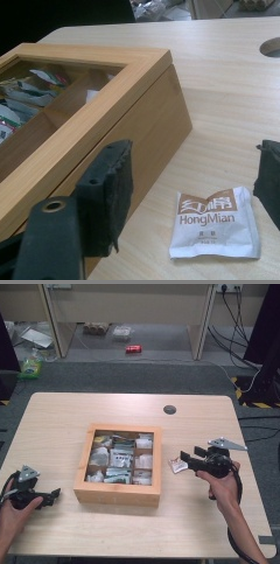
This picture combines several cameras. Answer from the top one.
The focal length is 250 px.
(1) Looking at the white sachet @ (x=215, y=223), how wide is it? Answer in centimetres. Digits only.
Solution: 5.3
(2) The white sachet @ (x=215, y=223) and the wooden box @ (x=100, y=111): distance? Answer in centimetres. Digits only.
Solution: 10.4
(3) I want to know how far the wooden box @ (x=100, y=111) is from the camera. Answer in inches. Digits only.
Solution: 6.3
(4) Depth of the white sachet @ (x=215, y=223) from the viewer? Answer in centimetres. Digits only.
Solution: 16.7
